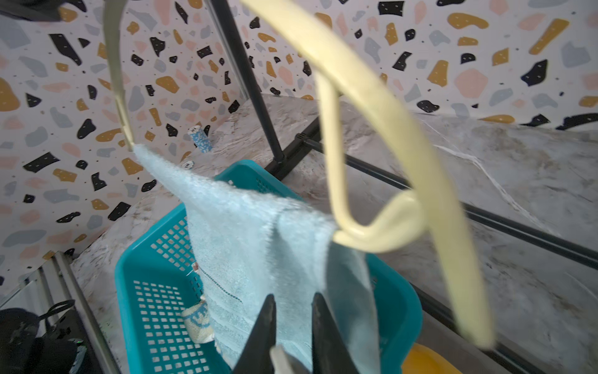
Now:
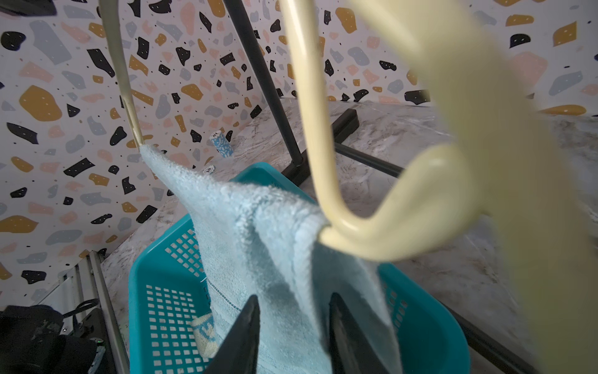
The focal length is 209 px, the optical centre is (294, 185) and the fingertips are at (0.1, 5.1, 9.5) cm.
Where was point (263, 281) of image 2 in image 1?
[275, 269]
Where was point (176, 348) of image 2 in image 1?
[169, 337]
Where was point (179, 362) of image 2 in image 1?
[174, 349]
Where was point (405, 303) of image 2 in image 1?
[375, 279]
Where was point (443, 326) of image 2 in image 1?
[404, 295]
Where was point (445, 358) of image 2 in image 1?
[405, 318]
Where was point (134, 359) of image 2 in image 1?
[131, 350]
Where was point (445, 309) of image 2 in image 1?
[408, 283]
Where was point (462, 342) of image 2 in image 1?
[418, 308]
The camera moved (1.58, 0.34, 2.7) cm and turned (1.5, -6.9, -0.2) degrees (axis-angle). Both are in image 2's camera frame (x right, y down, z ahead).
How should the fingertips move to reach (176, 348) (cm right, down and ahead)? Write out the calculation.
Same point in image 1: (169, 337)
Lens distortion: small
Corrected for the turn = (169, 337) rotated by (-1.5, 6.9, 0.2) degrees = (199, 335)
Shift in x = 199 − 176 = 23 px
Pixels from centre = 199 − 294 = -95 px
Depth = (focal length × move right − pixels from centre × move ahead) / shift = (209 × 1.58 − (-95) × 2.7) / 23 = (330.22 − (-256.5)) / 23 = 586.72 / 23 = 25.5 cm
Right of the camera ≈ -14.5 cm
Down from the camera ≈ 18.5 cm
Offset = (right, down, depth) − fingertips = (-14.5, 18.5, 25.5) − (0.1, 5.1, 9.5) = (-14.6, 13.4, 16.0) cm
If I closed now, would that point be between the fingertips? no
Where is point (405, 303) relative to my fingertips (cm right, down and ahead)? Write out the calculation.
Same point in image 1: (375, 279)
Lens distortion: small
Corrected for the turn = (375, 279) rotated by (-1.5, 6.9, 0.2) degrees = (406, 292)
Shift in y = 292 − 303 = -11 px
Pixels from centre = 292 − 185 = 107 px
Depth = (focal length × move down − pixels from centre × move ahead) / shift = (209 × 0.34 − 107 × 2.7) / (-11) = (71.06 − 288.9) / (-11) = -217.84 / (-11) = 19.8 cm
Right of the camera ≈ 10.6 cm
Down from the camera ≈ 10.4 cm
Offset = (right, down, depth) − fingertips = (10.6, 10.4, 19.8) − (0.1, 5.1, 9.5) = (10.5, 5.3, 10.3) cm
If I closed now, would that point be between the fingertips? no
